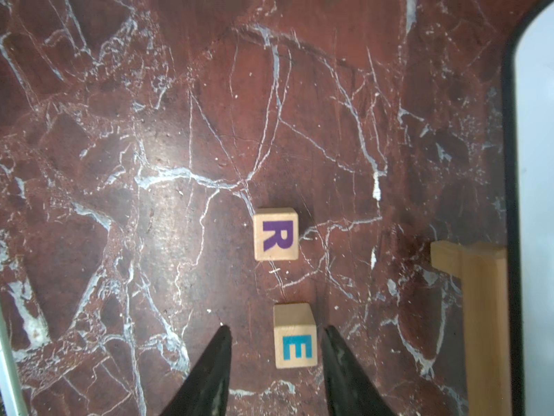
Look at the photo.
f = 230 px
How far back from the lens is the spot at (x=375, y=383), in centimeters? 20.2
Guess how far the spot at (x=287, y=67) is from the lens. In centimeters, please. 17.0
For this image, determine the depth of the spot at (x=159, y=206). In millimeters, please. 178
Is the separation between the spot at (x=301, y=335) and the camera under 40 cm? yes
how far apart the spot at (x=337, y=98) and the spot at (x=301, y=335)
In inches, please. 6.3
